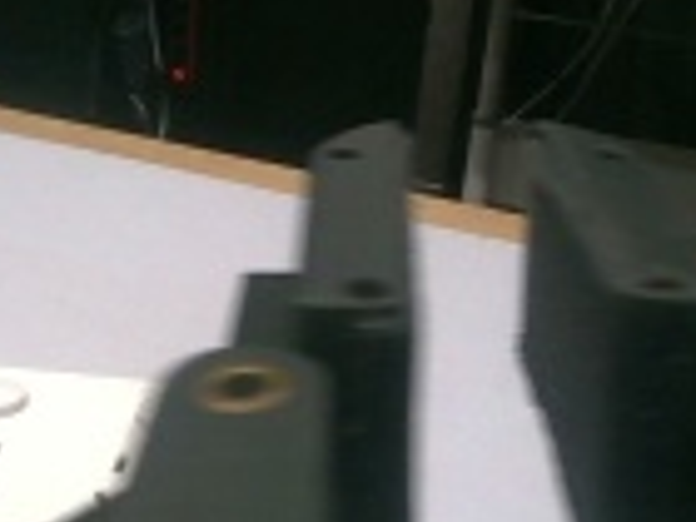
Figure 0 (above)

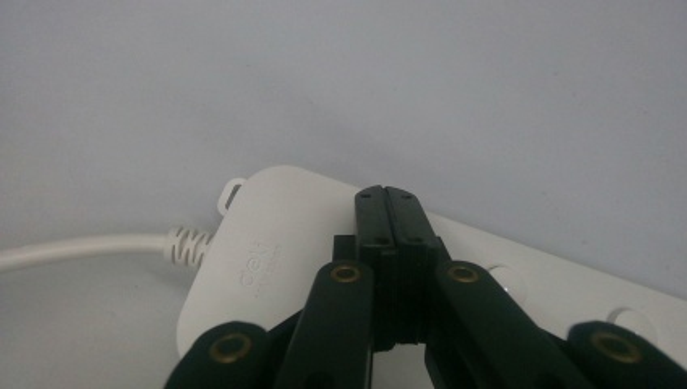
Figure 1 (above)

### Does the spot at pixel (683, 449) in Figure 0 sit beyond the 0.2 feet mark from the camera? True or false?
True.

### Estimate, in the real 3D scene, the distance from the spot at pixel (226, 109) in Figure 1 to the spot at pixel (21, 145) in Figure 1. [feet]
0.3

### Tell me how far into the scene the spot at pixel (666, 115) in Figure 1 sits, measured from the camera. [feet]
0.6

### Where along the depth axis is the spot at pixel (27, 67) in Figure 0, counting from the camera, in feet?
5.8

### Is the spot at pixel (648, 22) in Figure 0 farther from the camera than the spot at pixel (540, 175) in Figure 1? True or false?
True.

